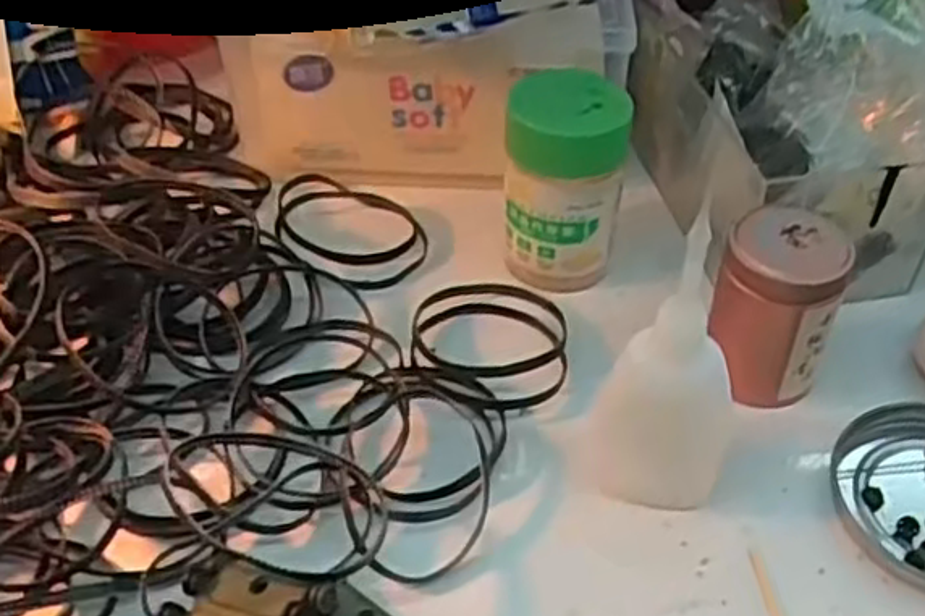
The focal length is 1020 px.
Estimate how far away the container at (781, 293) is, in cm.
37.9
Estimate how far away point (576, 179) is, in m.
0.396
